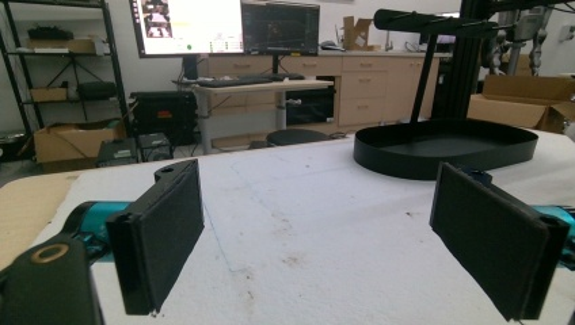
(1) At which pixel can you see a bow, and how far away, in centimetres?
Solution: no bow in view
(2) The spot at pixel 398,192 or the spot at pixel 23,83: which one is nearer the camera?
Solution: the spot at pixel 398,192
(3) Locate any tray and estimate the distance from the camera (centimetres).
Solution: 448,145, 52.4 cm
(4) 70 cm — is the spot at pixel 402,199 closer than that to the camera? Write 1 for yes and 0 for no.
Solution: 1
